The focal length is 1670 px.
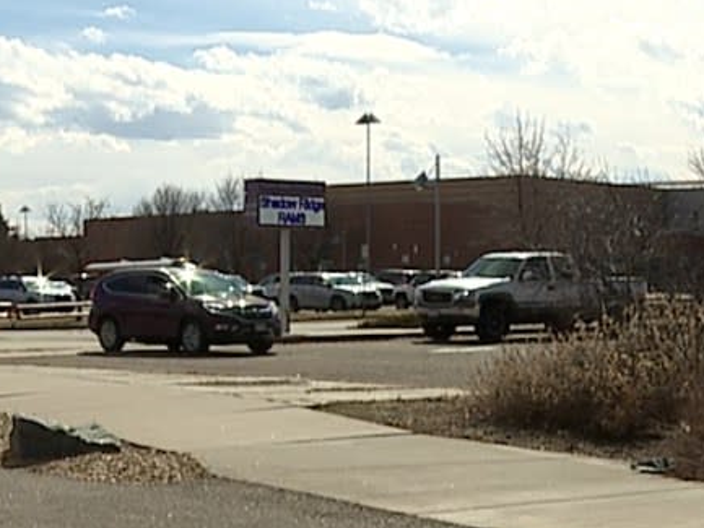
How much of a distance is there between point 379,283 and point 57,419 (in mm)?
52204

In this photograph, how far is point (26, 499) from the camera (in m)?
12.2

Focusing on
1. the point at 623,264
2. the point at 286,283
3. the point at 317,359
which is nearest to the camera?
the point at 623,264

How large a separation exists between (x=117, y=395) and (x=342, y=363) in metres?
7.59

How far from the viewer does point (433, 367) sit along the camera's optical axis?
24610mm

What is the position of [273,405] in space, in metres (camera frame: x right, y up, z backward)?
(-0.85, -1.54, -18.19)

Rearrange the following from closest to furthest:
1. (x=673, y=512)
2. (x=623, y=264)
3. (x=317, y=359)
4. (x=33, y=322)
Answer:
1. (x=673, y=512)
2. (x=623, y=264)
3. (x=317, y=359)
4. (x=33, y=322)

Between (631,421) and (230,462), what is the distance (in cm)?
395

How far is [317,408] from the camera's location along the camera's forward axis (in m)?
17.8

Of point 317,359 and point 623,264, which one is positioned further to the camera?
point 317,359

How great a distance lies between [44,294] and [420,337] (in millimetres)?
33048

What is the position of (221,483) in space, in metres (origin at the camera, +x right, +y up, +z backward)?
(-1.00, -1.69, -12.80)

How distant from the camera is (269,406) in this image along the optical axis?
18.0 m

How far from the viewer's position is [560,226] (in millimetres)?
31086

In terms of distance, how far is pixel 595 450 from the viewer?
1471 centimetres

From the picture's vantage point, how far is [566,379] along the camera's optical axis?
15.8m

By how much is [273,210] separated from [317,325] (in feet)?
22.2

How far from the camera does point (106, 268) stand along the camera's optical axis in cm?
6052

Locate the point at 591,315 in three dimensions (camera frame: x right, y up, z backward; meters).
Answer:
(2.95, -0.64, -20.63)

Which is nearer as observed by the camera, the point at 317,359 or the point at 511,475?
the point at 511,475

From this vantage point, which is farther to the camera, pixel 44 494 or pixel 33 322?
pixel 33 322

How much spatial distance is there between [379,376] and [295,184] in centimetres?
1550

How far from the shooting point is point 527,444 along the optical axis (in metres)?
15.0
